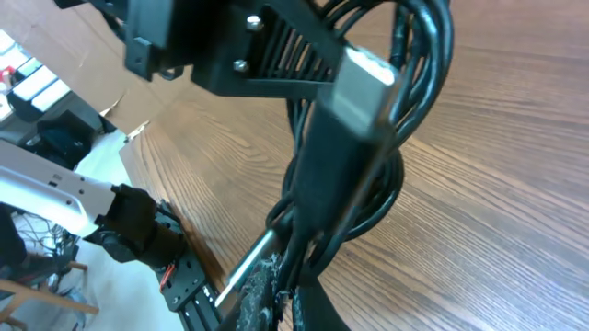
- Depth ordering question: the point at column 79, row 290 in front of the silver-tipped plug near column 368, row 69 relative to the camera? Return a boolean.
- False
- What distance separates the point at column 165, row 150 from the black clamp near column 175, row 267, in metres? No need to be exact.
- About 0.39 m.
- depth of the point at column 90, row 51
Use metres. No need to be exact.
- It's roughly 0.76 m from the lens.
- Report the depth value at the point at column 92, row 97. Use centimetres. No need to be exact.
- Depth: 81 cm.
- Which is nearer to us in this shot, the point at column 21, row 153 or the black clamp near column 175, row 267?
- Looks like the point at column 21, row 153.
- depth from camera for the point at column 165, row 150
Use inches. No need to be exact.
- That's 30 in.
